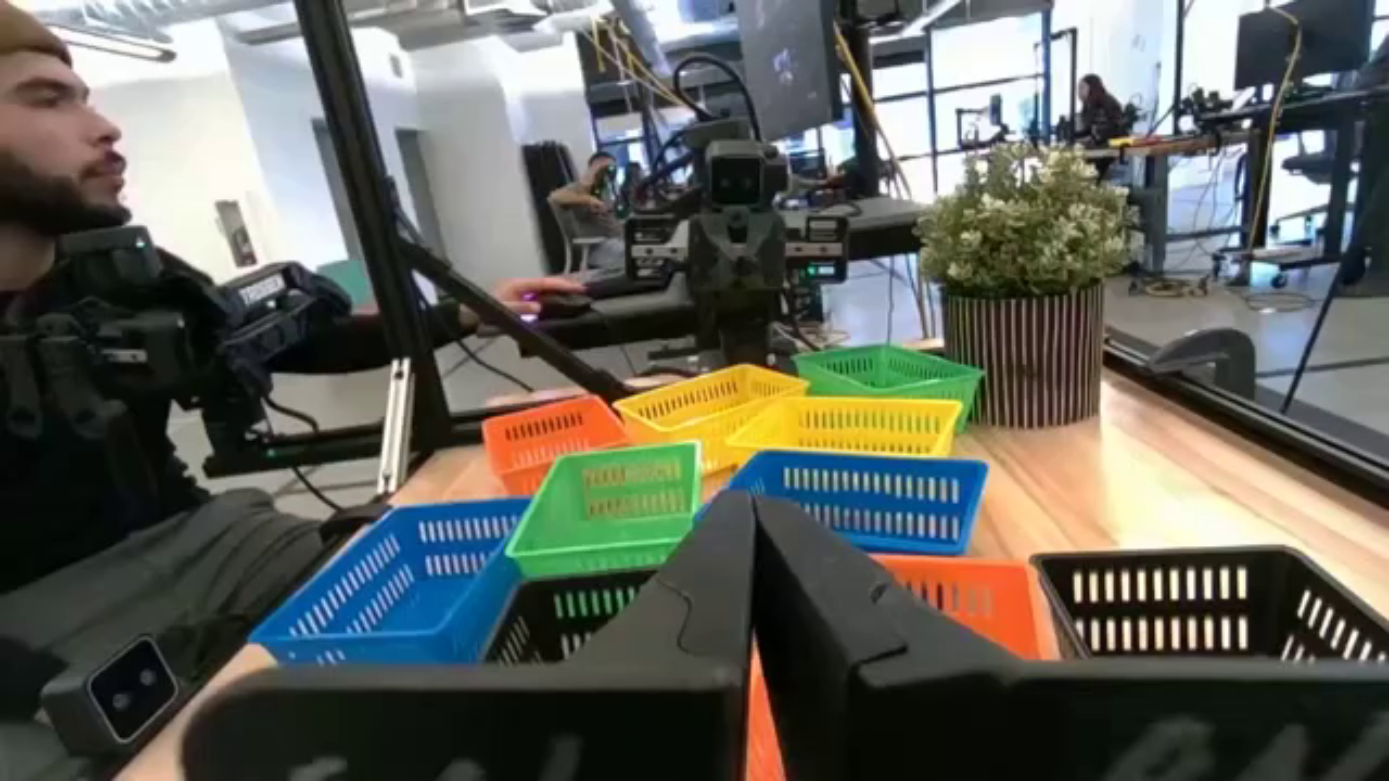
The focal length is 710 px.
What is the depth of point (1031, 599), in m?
0.311
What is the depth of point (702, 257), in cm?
56.4
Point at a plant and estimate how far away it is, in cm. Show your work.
Location: (1021, 235)
Endpoints: (1023, 144), (1023, 296)
Size in the image = 296 - 144 = 152 px
Physical size ~ 12.9 cm
Depth = focal length * physical size / size in the image = 710 * 12.9 / 152 = 60.3 cm
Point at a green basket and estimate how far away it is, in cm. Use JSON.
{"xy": [615, 506], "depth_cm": 55.1}
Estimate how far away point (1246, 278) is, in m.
3.357
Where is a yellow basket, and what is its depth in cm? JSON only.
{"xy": [706, 398], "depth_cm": 70.8}
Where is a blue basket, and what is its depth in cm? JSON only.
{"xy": [402, 604], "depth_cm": 48.2}
